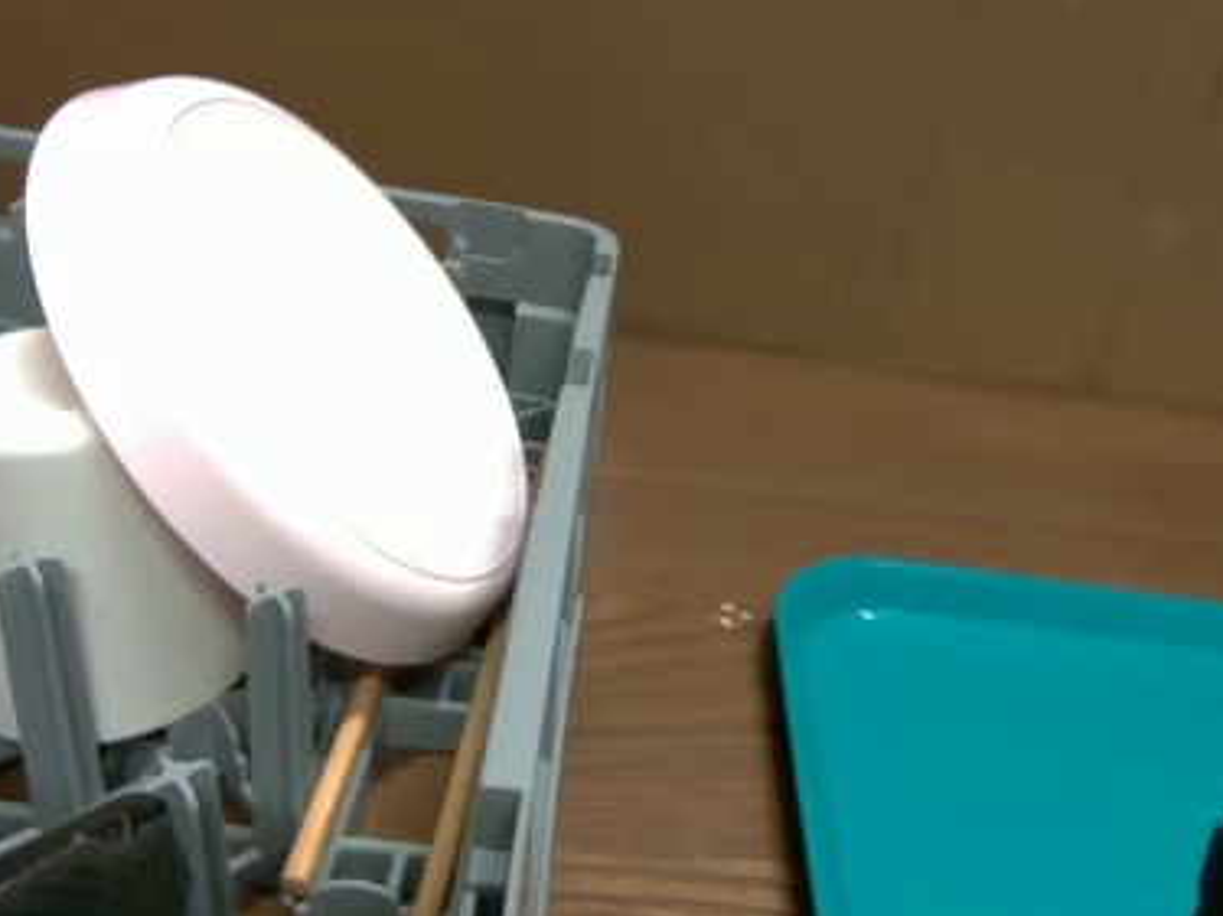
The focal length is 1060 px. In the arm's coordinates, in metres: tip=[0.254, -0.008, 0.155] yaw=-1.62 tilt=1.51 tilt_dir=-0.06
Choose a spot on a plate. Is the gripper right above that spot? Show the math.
Plate: at (272, 363)
Going straight down, the gripper lands: below the image
Error right in the image ≈ -0.098 m
Error up in the image ≈ 0.172 m
Image right, in the arm's axes = (cos(yaw), sin(yaw)) = (cos(-1.62), sin(-1.62)) = (-0.049, -0.999)
Image up, in the arm's axes = (-sin(yaw), cos(yaw)) = (0.999, -0.049)
Move = error right · image right + error up · image up = -0.098 · (-0.049, -0.999) + 0.172 · (0.999, -0.049) = (0.177, 0.089) m
Goal = tip + move = (0.254, -0.008) + (0.177, 0.089) = (0.431, 0.081) m
Distance to move = √(0.177² + 0.089²) = 0.198 m
Lined up (within 0.02 m)? 0.198 ≥ 0.02, so no
